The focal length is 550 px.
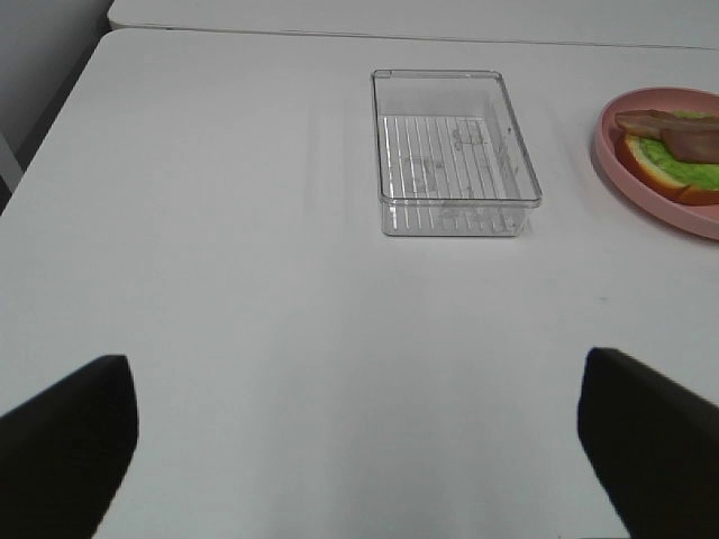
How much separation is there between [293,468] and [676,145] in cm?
44.8

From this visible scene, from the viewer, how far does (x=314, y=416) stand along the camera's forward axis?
1.205 feet

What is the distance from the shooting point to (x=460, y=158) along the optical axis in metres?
0.550

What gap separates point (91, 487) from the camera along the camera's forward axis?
0.102 metres

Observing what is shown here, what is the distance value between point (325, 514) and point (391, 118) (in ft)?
1.307

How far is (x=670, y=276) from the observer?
45.8 centimetres

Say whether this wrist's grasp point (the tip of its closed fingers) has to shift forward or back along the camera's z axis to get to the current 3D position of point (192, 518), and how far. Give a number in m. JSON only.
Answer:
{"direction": "forward", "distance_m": 0.203}

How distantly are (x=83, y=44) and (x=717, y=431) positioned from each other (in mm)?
790

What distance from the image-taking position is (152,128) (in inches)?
22.01

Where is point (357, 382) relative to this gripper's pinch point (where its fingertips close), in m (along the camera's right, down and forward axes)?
(0.000, 0.063, 0.263)

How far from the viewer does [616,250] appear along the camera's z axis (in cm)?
47.5

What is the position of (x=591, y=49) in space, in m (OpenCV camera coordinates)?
(0.290, -0.241, 0.692)

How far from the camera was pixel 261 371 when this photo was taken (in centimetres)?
38.7

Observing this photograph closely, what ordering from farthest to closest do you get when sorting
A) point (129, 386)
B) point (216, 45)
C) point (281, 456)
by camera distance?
point (216, 45) → point (281, 456) → point (129, 386)

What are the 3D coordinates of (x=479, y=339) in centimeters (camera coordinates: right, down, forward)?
(9.0, 7.0, 41.0)

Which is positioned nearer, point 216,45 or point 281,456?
point 281,456

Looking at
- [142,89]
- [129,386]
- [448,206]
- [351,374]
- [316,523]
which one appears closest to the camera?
[129,386]

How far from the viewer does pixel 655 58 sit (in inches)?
26.87

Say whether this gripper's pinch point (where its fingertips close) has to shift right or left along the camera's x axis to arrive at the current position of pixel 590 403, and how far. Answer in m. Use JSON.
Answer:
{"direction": "right", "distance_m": 0.049}

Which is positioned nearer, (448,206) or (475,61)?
(448,206)

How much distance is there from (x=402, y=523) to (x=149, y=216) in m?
0.318

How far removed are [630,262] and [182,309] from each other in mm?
365

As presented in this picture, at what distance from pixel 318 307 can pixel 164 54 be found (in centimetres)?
40.2

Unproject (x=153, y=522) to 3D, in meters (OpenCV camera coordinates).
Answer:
(-0.117, 0.160, 0.322)

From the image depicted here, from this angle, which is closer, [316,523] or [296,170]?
[316,523]

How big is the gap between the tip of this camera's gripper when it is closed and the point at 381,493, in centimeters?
24.6

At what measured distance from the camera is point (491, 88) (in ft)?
1.865
